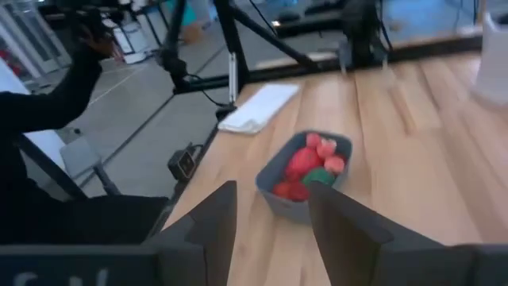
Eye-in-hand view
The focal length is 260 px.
The fingertips would draw even with the blue container at x=288, y=209 after a forward move of 216 millimetres.
In the wrist view, the vertical jog that puts the tool tip in line with the blue container at x=288, y=209 is 161 millimetres down.
The blue container at x=288, y=209 is positioned to the gripper's right.
